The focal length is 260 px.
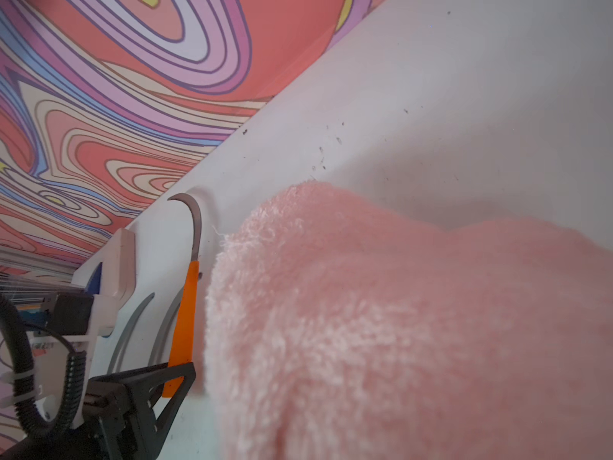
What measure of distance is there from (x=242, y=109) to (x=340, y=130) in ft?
0.795

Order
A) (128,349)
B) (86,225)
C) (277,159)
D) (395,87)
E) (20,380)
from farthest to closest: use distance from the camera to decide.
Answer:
(86,225) > (128,349) > (277,159) > (395,87) > (20,380)

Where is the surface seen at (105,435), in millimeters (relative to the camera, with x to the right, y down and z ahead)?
(-143, 136, 178)

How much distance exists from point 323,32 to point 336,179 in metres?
0.250

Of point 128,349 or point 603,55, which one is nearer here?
point 603,55

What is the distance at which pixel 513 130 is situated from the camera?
20.2cm

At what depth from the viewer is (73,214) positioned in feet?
1.974

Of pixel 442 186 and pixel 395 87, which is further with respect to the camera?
pixel 395 87

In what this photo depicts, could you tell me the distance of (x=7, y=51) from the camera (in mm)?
348

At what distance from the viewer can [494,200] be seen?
0.193 metres

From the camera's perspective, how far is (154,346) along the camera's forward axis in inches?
14.54

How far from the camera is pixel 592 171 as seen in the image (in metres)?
0.168

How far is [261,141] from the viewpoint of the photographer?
0.396 metres

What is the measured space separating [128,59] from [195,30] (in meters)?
0.114

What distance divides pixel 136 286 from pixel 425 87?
536 mm

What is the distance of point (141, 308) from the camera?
0.424m

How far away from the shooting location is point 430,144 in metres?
0.236

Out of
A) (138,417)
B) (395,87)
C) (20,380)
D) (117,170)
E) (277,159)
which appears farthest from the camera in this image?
(117,170)

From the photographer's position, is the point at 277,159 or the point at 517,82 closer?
the point at 517,82

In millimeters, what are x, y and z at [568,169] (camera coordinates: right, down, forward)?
(172, -37, 175)

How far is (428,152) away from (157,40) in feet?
1.315

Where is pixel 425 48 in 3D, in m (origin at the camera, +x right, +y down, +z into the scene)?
(0.126, -0.181, 0.278)

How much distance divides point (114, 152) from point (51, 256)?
1.529ft
